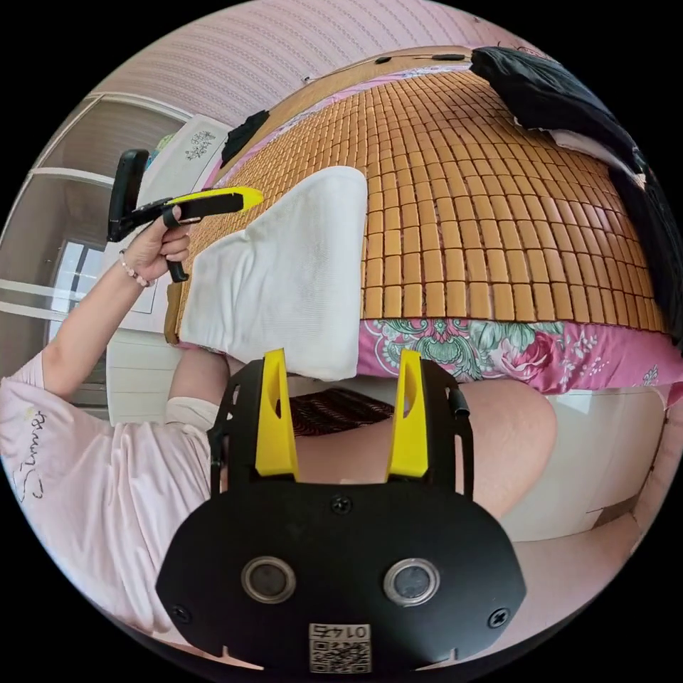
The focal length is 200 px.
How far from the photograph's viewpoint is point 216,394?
17.96 inches

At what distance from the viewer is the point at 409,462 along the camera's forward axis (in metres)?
0.060

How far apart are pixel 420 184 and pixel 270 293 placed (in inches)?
11.07

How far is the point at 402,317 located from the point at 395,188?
0.683 feet

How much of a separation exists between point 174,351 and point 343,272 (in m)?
1.604

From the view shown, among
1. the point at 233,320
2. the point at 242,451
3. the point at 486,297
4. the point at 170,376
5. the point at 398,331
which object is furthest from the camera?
the point at 170,376

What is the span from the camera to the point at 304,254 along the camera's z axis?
261 millimetres

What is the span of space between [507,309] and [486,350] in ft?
0.164

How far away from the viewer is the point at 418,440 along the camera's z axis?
6.7 cm

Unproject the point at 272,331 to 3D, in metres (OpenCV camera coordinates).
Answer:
(-0.104, -0.027, 0.285)

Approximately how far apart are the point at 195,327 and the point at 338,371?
0.418 m

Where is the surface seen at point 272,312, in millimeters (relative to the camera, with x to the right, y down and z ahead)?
(-107, -56, 289)

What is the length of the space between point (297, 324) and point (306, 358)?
48mm

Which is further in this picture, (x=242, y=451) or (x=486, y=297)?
(x=486, y=297)

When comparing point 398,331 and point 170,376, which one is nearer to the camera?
point 398,331

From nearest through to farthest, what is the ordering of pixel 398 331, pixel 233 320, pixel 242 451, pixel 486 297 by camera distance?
pixel 242 451, pixel 486 297, pixel 398 331, pixel 233 320

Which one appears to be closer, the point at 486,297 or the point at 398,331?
the point at 486,297

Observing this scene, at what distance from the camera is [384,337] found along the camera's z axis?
0.243m

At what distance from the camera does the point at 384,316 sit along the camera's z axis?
238mm

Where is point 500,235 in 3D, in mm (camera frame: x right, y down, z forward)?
(184, -133, 167)

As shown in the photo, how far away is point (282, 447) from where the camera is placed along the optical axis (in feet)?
0.213

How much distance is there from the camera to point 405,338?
228 mm

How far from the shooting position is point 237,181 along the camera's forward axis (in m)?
0.619
